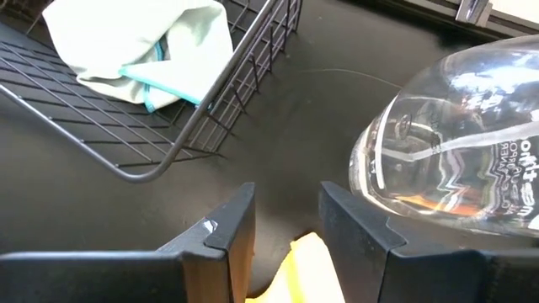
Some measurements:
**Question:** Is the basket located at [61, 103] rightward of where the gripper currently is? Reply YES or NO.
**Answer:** NO

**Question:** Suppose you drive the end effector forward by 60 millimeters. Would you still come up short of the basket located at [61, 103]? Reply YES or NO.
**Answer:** YES

